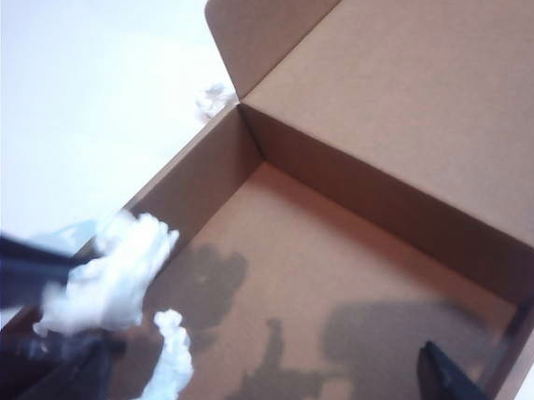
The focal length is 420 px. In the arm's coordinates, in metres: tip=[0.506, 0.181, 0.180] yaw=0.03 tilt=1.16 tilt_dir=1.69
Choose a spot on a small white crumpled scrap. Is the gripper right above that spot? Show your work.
Small white crumpled scrap: at (216, 100)
Going straight down, the gripper lands: below the image
Error right in the image ≈ -0.093 m
Error up in the image ≈ 0.228 m
Image right, in the arm's axes = (cos(yaw), sin(yaw)) = (cos(0.03), sin(0.03)) = (1.000, 0.030)
Image up, in the arm's axes = (-sin(yaw), cos(yaw)) = (-0.030, 1.000)
Move = error right · image right + error up · image up = -0.093 · (1.000, 0.030) + 0.228 · (-0.030, 1.000) = (-0.100, 0.225) m
New position = tip + move = (0.506, 0.181) + (-0.100, 0.225) = (0.406, 0.406) m
Length of the move = √((-0.100)² + 0.225²) = 0.246 m
Lined up (within 0.02 m)? 0.246 ≥ 0.02, so no
